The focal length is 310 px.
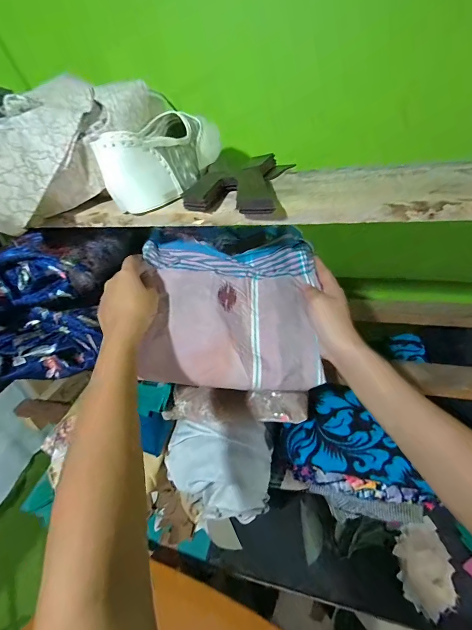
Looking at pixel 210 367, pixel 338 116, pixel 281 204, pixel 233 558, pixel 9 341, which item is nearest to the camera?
pixel 281 204

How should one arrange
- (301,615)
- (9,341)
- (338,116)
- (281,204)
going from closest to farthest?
1. (281,204)
2. (9,341)
3. (338,116)
4. (301,615)

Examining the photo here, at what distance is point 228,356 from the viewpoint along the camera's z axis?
36.5cm

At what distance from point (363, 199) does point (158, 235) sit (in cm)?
27.6

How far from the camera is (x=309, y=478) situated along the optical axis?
0.50m

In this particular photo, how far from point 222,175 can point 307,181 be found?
101 millimetres

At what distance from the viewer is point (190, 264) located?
0.42 m

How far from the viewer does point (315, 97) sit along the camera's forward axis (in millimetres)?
611

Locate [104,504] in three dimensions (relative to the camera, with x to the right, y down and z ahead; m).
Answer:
(-0.086, 0.124, 0.204)

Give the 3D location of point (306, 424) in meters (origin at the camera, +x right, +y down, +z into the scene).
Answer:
(0.109, 0.169, 0.485)

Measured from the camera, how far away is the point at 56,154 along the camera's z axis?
0.33 m

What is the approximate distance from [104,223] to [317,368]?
30.4 centimetres

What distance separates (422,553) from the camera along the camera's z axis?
61.8 centimetres

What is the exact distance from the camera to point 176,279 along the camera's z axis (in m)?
0.41

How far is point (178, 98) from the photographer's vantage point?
2.420ft

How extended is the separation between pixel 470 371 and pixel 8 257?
1.940 feet

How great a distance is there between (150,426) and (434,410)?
42.2cm

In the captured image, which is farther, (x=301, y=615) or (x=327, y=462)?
(x=301, y=615)

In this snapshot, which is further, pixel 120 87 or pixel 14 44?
pixel 14 44

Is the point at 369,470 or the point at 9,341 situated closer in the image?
the point at 369,470

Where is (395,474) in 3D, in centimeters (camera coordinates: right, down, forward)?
(21.4, 21.3, 41.7)

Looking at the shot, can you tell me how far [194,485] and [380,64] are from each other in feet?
2.37

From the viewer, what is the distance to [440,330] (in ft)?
1.76
